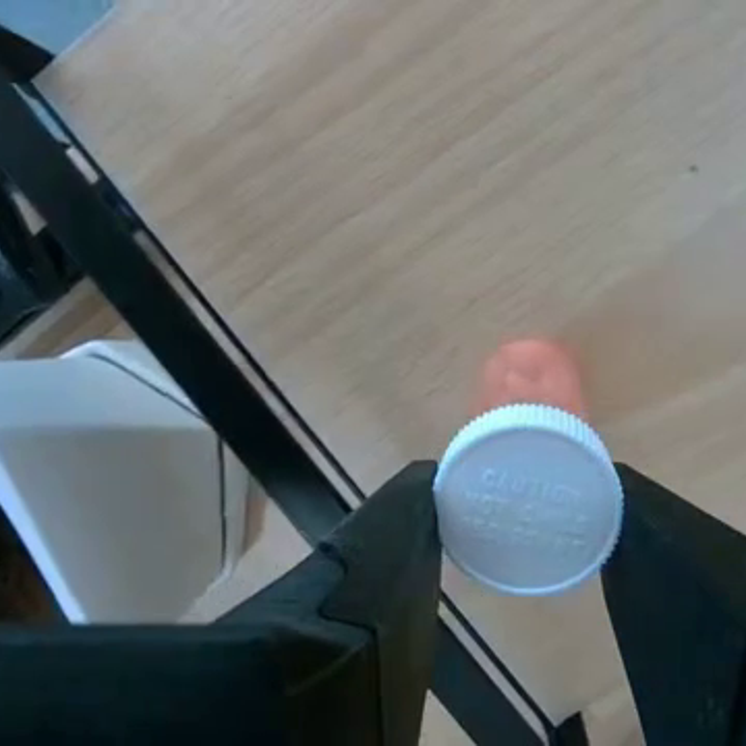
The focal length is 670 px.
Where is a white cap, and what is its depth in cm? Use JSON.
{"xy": [525, 498], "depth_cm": 9.4}
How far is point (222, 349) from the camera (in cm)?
12.2
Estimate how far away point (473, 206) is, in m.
0.151
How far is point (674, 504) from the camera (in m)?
0.089
